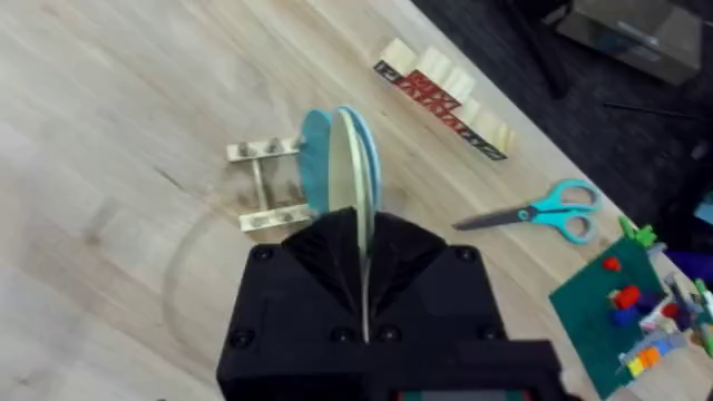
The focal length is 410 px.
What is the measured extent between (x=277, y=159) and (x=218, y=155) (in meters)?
0.057

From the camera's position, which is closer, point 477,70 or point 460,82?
point 460,82

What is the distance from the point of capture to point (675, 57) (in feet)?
5.406

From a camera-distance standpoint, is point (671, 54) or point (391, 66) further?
point (671, 54)

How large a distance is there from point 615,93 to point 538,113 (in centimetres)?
40.3

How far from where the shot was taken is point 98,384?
367mm

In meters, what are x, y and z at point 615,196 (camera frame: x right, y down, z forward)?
(1.044, 0.008, 1.675)

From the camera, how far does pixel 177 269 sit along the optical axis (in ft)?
1.269

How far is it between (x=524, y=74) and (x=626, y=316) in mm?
1262

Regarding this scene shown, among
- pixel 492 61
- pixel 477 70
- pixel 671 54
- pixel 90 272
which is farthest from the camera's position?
pixel 671 54

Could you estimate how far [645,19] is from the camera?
5.282 ft

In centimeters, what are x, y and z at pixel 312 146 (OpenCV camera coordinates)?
(-4.5, -4.4, 37.1)

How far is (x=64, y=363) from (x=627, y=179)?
1.929m

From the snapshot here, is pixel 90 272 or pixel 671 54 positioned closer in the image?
pixel 90 272

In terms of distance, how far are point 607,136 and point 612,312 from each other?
1.401 m

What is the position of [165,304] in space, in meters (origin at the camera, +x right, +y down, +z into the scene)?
(-0.185, 0.104, 0.384)

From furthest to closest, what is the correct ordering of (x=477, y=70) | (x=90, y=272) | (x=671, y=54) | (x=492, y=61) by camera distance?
(x=671, y=54) > (x=492, y=61) > (x=477, y=70) > (x=90, y=272)

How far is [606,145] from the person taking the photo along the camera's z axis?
1673mm

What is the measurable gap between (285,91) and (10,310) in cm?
31.1

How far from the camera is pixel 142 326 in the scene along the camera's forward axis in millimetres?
378

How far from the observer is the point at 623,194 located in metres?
1.686

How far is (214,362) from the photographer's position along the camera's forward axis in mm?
395

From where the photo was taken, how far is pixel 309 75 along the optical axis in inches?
16.82
